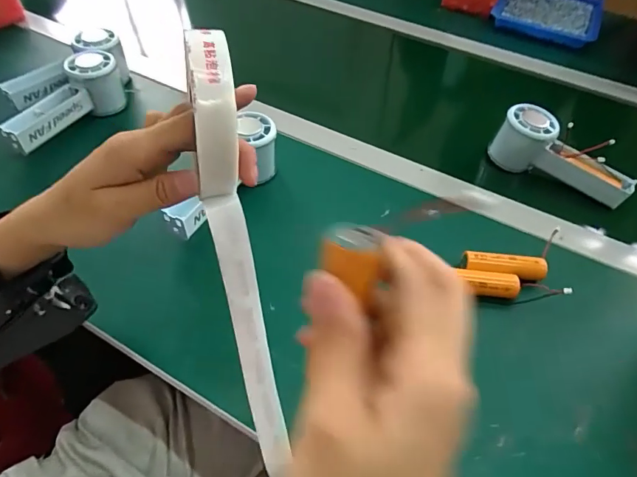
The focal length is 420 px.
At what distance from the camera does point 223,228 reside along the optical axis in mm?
236

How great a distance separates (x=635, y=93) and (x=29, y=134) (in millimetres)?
807

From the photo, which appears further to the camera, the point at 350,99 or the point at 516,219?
the point at 350,99

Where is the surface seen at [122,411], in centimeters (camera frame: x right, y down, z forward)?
(-21.3, 18.8, 45.9)

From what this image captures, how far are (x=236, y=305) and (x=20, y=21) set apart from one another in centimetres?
66.9

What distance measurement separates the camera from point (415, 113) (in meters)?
1.205

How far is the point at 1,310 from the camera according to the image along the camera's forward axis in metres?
0.245

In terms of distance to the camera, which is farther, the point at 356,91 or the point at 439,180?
the point at 356,91

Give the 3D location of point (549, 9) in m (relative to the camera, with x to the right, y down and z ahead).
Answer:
(0.430, -0.426, 0.775)

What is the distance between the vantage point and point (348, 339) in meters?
0.143

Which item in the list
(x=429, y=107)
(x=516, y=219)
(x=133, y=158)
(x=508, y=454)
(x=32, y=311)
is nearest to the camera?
(x=133, y=158)

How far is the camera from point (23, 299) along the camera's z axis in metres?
0.249

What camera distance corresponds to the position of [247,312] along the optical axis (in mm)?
256

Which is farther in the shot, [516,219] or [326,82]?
[326,82]

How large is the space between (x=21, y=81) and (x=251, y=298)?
435 millimetres

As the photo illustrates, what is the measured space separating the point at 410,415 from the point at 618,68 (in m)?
1.008

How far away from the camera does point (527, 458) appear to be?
302 mm

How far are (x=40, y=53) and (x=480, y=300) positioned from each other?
2.290 feet

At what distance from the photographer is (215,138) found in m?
0.215

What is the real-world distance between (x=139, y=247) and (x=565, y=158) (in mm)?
458

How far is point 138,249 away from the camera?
0.398 meters

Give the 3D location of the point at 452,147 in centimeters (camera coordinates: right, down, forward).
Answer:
(40.7, -27.6, 127.0)

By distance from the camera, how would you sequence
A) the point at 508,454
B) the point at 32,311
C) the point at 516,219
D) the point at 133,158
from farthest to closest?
the point at 516,219, the point at 508,454, the point at 32,311, the point at 133,158
